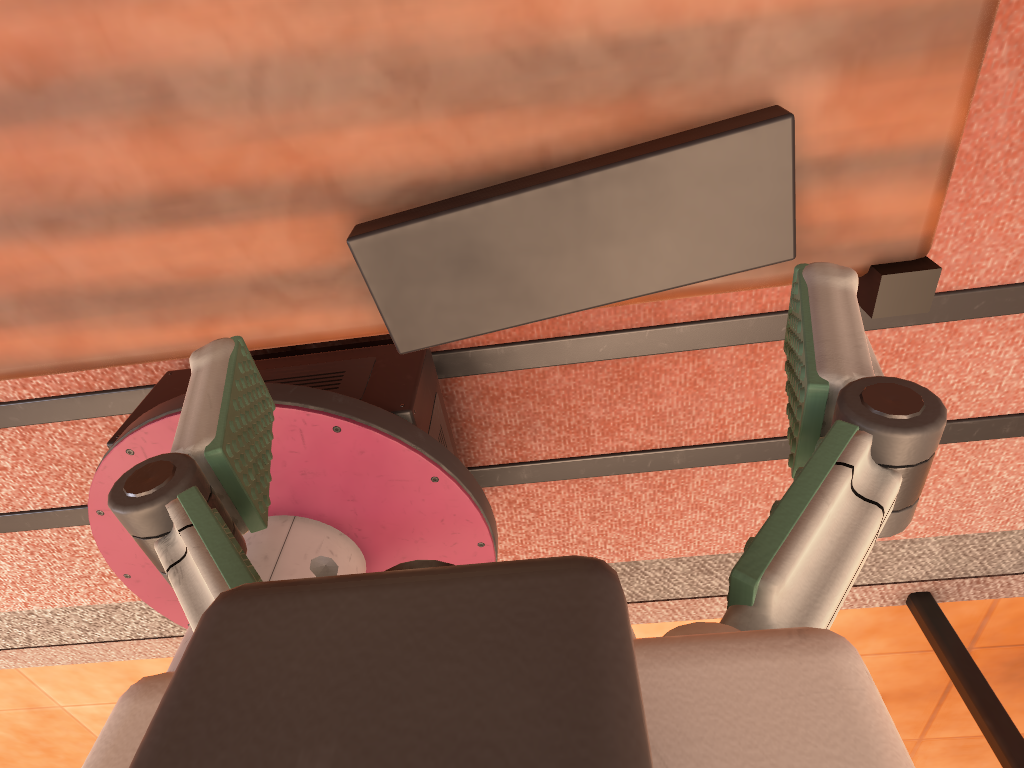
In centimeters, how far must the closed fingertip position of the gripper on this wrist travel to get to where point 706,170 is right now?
12.5

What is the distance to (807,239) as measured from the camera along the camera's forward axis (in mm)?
264

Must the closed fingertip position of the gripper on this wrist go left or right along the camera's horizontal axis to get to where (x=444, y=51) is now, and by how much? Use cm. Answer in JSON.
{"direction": "left", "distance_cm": 2.5}

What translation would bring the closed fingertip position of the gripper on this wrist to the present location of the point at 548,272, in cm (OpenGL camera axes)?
(1.5, 3.6, -9.8)

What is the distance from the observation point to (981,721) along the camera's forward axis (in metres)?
0.938

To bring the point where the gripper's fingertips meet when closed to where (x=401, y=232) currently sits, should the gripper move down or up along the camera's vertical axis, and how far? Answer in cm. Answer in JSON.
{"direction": "up", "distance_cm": 5.1}

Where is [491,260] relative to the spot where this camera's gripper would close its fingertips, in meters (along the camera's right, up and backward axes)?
(-0.009, 0.040, -0.095)

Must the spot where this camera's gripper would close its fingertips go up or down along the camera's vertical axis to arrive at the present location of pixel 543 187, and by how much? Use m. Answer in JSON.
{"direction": "up", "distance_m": 0.065}

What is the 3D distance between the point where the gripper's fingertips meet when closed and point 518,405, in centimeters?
70.4

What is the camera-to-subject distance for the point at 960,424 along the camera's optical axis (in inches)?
33.98

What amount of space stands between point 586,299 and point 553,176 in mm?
54

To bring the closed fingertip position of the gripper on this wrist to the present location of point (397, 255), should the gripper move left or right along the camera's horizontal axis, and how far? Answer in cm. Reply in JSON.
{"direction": "left", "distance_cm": 4.8}

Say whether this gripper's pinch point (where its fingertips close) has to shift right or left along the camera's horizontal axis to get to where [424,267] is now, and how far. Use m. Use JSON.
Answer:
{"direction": "left", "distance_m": 0.037}

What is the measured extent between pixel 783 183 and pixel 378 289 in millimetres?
170

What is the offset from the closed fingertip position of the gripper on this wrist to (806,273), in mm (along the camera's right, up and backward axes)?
(67, 14, 20)

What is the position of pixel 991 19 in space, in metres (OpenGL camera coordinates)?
(0.174, 0.132, -0.217)

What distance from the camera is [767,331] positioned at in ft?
2.548

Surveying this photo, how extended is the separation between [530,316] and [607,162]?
2.84 inches

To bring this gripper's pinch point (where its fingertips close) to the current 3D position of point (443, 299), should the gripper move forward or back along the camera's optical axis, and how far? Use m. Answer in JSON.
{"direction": "forward", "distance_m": 0.106}

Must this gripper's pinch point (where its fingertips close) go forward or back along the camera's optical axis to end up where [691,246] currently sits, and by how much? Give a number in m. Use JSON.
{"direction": "forward", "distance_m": 0.090}
